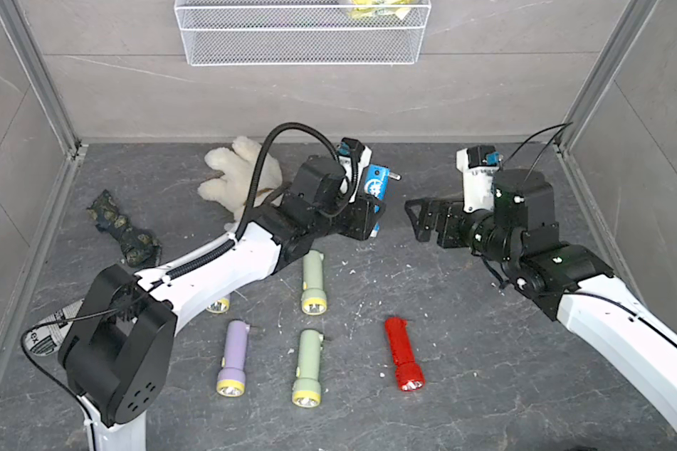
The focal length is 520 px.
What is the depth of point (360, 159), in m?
0.786
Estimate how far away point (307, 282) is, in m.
0.964
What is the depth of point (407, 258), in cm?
103.1
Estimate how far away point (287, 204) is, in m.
0.695
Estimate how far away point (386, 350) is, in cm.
90.8
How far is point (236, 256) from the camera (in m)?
0.585
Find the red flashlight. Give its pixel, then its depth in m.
(409, 373), 0.850 m
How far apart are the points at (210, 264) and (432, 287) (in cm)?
57.1
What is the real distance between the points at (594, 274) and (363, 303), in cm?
46.5
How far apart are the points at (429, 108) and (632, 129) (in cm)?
40.4
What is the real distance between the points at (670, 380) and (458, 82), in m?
0.800
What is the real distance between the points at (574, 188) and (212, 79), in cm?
85.5
